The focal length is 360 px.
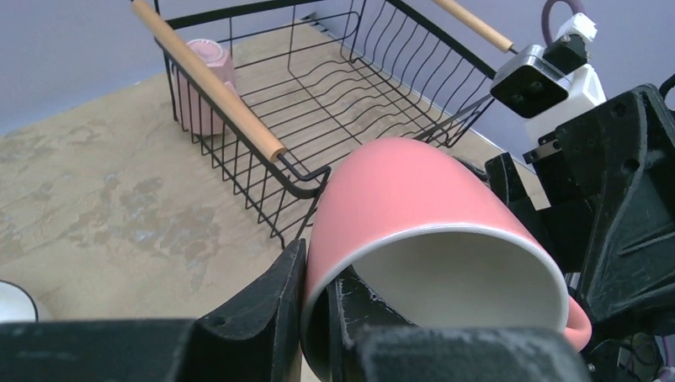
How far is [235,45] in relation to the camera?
69.9cm

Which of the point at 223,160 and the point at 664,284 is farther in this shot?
the point at 223,160

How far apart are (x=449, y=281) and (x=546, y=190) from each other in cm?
16.5

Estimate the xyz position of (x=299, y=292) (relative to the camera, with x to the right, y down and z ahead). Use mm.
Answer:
(-12, 32, 114)

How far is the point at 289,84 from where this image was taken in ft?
2.191

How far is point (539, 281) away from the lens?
0.120m

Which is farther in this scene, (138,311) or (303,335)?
(138,311)

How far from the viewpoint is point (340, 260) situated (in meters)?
0.103

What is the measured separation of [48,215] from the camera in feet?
1.378

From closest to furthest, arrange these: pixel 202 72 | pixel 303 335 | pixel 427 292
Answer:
pixel 303 335
pixel 427 292
pixel 202 72

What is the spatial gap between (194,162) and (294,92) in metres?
0.231

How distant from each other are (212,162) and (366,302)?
479 millimetres

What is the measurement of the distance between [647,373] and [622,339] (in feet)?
0.186

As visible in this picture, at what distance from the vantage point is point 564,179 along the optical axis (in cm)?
26.0

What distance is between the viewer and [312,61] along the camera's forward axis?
729 millimetres

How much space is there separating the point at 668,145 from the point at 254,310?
0.228 m

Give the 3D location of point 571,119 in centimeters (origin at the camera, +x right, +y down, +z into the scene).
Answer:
(16.4, -5.0, 25.3)

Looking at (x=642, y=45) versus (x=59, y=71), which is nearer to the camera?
(x=59, y=71)

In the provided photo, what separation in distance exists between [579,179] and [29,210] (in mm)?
551

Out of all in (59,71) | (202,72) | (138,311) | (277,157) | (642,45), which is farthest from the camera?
(642,45)

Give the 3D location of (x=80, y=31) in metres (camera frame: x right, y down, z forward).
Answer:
(-0.346, -0.214, 0.481)

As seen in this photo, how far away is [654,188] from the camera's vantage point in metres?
0.195

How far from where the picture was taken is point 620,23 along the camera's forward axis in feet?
1.824
